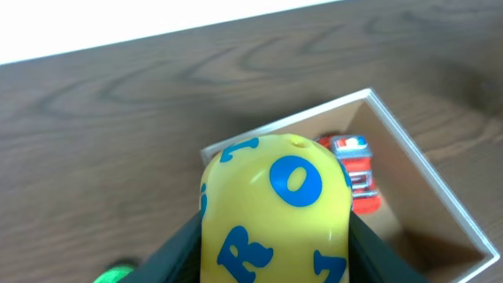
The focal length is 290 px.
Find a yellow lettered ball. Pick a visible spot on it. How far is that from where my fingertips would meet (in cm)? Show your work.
Where the fingertips would meet: at (268, 226), depth ≈ 9.5 cm
Yellow lettered ball: at (275, 187), depth ≈ 7.4 cm
Forward = object depth - fingertip depth = 7.4 - 9.5 = -2.1 cm
Right of the fingertips ≈ 0.2 cm
Down from the fingertips ≈ -1.8 cm
Total distance = sqrt(forward^2 + right^2 + down^2) = sqrt((-2.1)^2 + 0.2^2 + (-1.8)^2) = 2.8 cm
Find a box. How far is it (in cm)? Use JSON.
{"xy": [422, 222], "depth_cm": 29.2}
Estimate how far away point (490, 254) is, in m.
0.228
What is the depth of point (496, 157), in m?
0.392
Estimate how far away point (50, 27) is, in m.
0.400
